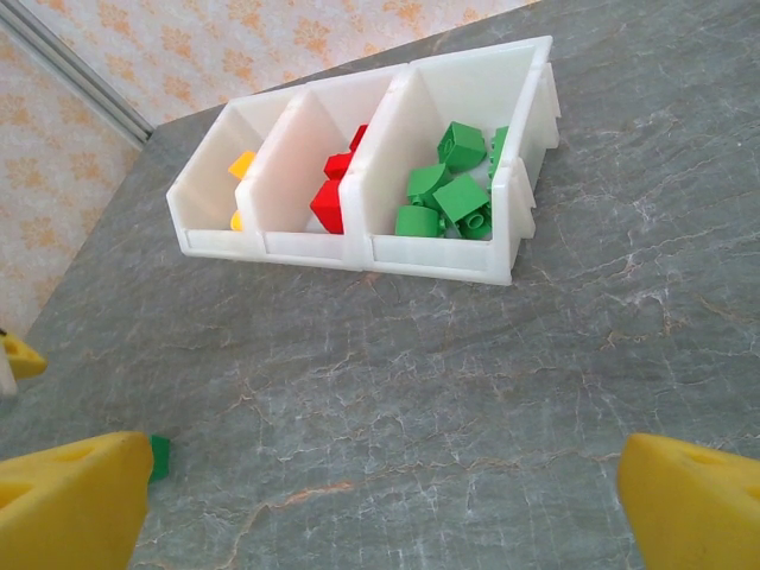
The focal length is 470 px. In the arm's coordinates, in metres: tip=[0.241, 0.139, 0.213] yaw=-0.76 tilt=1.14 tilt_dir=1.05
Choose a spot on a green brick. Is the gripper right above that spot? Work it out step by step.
Green brick: pixel (429, 178)
Spot straight below the gripper: (565, 553)
Offset right in the picture ≈ -0.041 m
Offset up in the picture ≈ 0.262 m
Picture right, in the arm's axes = (cos(yaw), sin(yaw)) = (cos(-0.76), sin(-0.76)) = (0.725, -0.689)
Picture up, in the arm's axes = (-sin(yaw), cos(yaw)) = (0.689, 0.725)
Move = offset right × picture right + offset up × picture up = -0.041 × (0.725, -0.689) + 0.262 × (0.689, 0.725) = (0.151, 0.218) m
Target = tip + move = (0.241, 0.139) + (0.151, 0.218) = (0.392, 0.357) m
Length of the move = √(0.151² + 0.218²) = 0.265 m
Lined up (within 0.02 m)? 0.265 ≥ 0.02, so no
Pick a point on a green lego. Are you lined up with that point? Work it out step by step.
Green lego: pixel (463, 143)
Spot straight below the gripper: (565, 553)
Offset right in the picture ≈ -0.010 m
Offset up in the picture ≈ 0.298 m
Picture right, in the arm's axes = (cos(yaw), sin(yaw)) = (cos(-0.76), sin(-0.76)) = (0.725, -0.689)
Picture up, in the arm's axes = (-sin(yaw), cos(yaw)) = (0.689, 0.725)
Move = offset right × picture right + offset up × picture up = -0.010 × (0.725, -0.689) + 0.298 × (0.689, 0.725) = (0.198, 0.223) m
Target = tip + move = (0.241, 0.139) + (0.198, 0.223) = (0.439, 0.362) m
Length of the move = √(0.198² + 0.223²) = 0.298 m
Lined up (within 0.02 m)? 0.298 ≥ 0.02, so no
